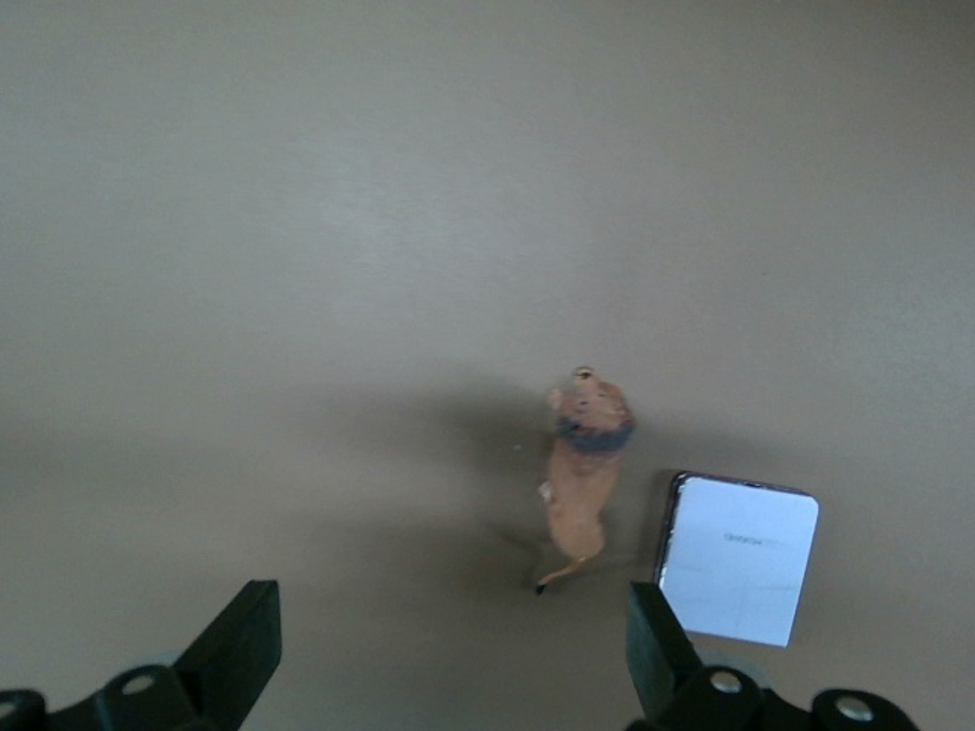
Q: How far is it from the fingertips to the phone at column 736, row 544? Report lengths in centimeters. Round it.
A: 20
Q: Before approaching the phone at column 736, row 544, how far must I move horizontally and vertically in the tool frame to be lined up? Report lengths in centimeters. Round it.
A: right by 14 / down by 4
